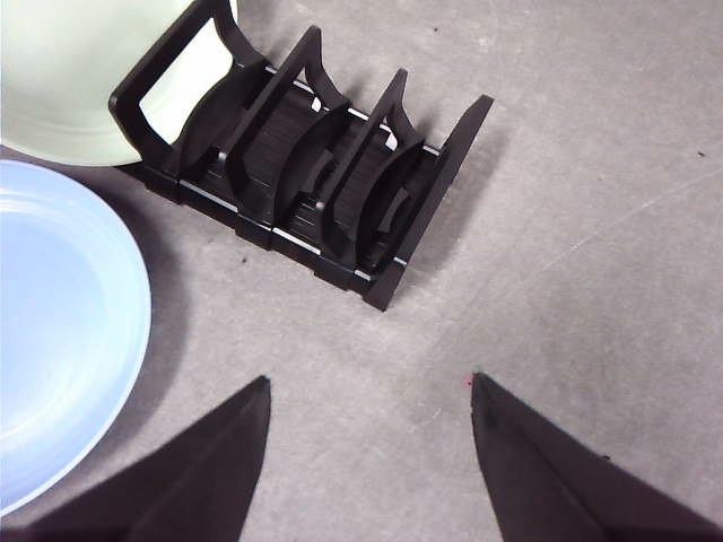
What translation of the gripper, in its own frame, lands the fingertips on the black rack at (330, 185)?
Left 2.1 centimetres, then up 1.8 centimetres, then forward 15.4 centimetres.

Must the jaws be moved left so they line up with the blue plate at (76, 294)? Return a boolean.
True

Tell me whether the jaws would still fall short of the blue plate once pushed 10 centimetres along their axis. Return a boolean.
True

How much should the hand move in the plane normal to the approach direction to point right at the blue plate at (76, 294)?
Left 16.9 centimetres, then down 4.7 centimetres.

